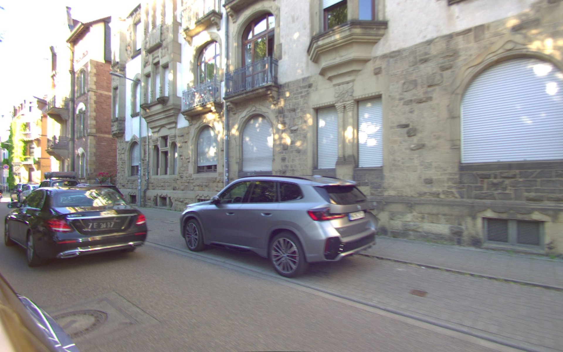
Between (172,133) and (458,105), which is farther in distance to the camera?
(172,133)

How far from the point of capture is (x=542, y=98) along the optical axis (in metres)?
5.71

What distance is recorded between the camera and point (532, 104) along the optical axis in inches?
230

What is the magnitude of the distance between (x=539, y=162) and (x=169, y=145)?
14202 mm

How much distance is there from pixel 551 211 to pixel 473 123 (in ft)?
7.14

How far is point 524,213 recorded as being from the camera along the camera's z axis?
5622 millimetres

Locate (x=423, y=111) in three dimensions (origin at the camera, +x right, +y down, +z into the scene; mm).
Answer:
(3494, -1482, 6972)

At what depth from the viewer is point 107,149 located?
24.5 meters

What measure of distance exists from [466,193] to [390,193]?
165 centimetres

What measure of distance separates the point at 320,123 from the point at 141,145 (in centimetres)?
1218

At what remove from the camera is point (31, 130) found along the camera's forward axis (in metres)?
44.0

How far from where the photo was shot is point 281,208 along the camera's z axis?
476cm

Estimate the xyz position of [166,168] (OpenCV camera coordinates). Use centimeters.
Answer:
(-607, -36, 1606)

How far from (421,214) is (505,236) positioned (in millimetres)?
1592

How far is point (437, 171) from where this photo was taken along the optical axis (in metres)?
6.75

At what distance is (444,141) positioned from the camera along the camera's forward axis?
667 cm

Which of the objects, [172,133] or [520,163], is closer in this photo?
[520,163]

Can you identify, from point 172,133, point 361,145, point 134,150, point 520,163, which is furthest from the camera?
point 134,150

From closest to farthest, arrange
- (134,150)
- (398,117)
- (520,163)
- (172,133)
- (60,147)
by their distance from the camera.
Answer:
(520,163) < (398,117) < (172,133) < (134,150) < (60,147)

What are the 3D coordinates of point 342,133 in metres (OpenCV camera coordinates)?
(1.90, -1.19, 8.49)

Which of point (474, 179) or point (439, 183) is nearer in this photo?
point (474, 179)

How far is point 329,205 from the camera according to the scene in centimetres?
423

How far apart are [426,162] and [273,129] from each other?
200 inches
